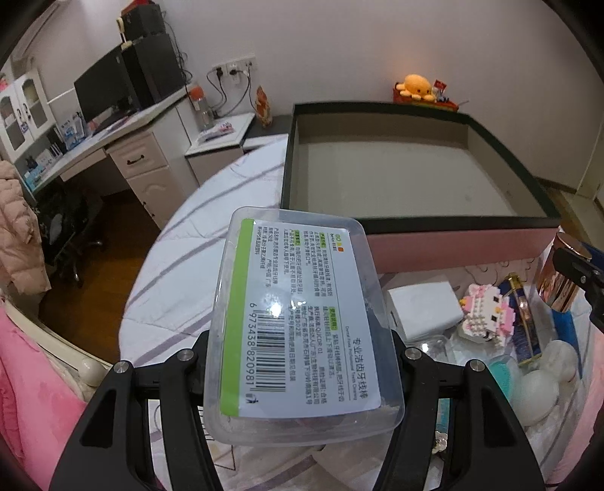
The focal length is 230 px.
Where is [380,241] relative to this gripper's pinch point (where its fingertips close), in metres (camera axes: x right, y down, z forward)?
(0.054, -0.039, 0.012)

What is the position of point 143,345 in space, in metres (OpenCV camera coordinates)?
(-0.128, 0.081, 0.152)

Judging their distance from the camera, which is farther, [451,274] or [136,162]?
[136,162]

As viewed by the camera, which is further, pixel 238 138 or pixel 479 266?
pixel 238 138

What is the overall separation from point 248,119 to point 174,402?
50.78 inches

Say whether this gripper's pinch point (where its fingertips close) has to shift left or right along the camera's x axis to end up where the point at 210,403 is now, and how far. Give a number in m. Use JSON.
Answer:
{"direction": "left", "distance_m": 0.024}

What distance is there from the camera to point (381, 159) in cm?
26.1

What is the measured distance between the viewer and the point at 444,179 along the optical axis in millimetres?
229

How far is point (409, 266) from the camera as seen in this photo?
16.3 cm

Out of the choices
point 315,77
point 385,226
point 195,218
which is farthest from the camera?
point 315,77

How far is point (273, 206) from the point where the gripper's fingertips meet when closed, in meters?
0.129

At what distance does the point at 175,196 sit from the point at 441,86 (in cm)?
156.2

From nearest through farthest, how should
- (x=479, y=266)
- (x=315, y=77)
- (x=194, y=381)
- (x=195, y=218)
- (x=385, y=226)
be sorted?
(x=194, y=381) < (x=385, y=226) < (x=479, y=266) < (x=195, y=218) < (x=315, y=77)

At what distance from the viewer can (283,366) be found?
0.058 meters

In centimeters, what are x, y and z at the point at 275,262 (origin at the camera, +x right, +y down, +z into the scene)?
(-0.7, 0.5, 8.0)

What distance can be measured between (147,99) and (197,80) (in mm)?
356

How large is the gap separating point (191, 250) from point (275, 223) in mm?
149

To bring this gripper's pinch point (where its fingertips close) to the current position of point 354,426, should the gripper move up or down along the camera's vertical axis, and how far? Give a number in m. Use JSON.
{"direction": "down", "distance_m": 0.017}

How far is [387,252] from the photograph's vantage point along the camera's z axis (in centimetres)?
15.1

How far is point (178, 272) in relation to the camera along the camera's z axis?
0.195 metres

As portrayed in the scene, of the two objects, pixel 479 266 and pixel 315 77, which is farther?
pixel 315 77

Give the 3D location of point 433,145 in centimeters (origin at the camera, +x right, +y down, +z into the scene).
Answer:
(20.5, -15.4, 27.9)

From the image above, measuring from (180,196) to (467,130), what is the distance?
1125 mm

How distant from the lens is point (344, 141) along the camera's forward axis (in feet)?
0.965

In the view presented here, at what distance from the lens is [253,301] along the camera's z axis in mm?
70

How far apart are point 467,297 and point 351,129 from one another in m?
0.265

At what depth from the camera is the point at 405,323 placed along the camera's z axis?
0.129 m
